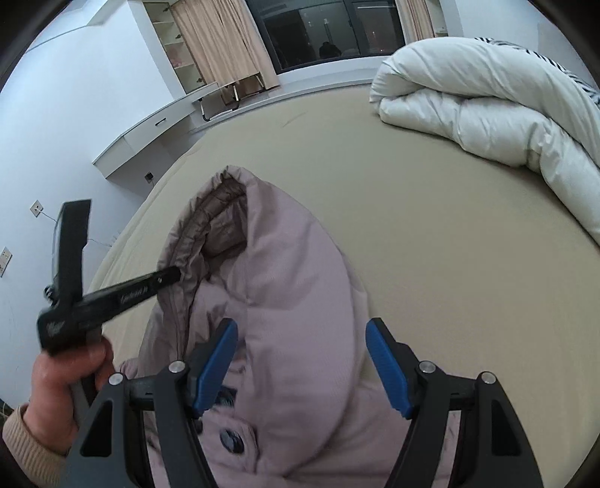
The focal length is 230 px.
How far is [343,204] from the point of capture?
346 millimetres

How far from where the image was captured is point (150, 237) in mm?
473

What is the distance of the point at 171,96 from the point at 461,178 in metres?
2.109

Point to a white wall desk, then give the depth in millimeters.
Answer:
[149,127], 1132 millimeters

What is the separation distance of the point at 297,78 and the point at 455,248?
2.483 metres

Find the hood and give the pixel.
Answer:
(284,285)

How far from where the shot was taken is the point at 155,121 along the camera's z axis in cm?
116.9

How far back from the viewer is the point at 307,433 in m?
0.121

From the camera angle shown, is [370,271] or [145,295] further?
[370,271]

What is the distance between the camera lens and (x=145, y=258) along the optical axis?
421 mm

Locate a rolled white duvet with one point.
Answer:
(487, 112)

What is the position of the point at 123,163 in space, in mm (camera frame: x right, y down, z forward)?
(-1207, -656, 1114)

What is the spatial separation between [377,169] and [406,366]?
1.282 ft

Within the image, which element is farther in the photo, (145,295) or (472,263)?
(472,263)

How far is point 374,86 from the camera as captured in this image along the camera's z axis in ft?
1.588

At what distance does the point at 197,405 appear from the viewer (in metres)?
0.054

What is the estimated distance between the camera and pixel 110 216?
4.176 ft

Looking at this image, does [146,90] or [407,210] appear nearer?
[407,210]

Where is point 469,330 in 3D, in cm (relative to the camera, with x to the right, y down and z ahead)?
(16.6, 7.0, 17.5)

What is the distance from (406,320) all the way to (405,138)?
1.432 ft
